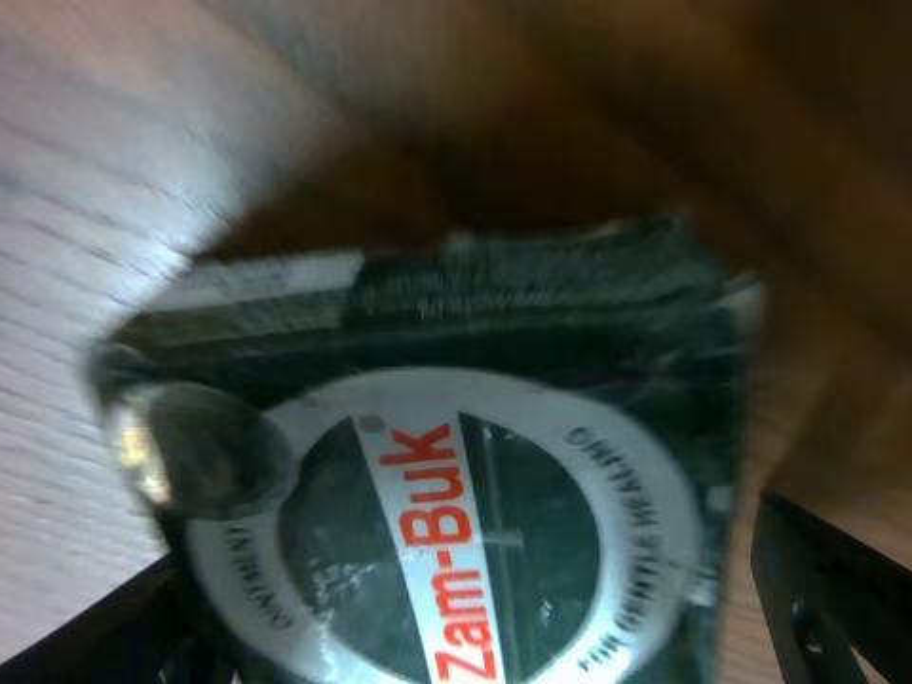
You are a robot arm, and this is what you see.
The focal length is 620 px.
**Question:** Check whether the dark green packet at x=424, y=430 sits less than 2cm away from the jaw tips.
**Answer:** Nope.

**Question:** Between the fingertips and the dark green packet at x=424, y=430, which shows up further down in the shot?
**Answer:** The fingertips.

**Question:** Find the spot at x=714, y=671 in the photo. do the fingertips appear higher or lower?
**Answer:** Higher.

